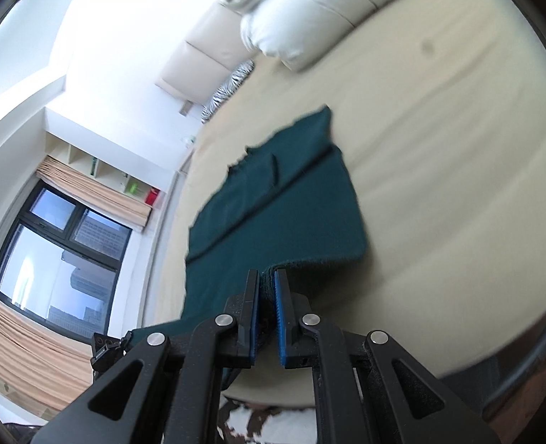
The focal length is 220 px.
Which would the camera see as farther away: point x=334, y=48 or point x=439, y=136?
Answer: Point x=334, y=48
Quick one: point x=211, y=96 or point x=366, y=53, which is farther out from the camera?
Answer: Point x=211, y=96
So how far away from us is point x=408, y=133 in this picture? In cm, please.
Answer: 24.1 cm
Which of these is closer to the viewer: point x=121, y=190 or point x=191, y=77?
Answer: Point x=191, y=77
